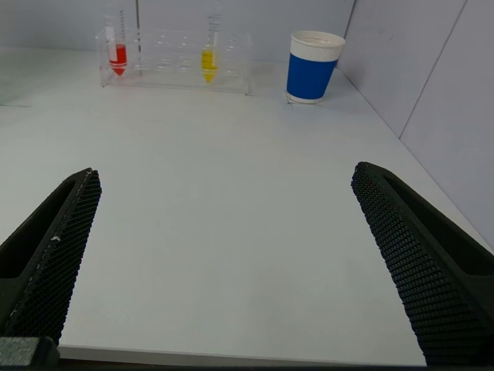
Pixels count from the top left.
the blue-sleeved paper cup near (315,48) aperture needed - 6.2 centimetres
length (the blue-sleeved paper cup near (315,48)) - 10.9 centimetres
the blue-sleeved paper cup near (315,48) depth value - 45.7 centimetres
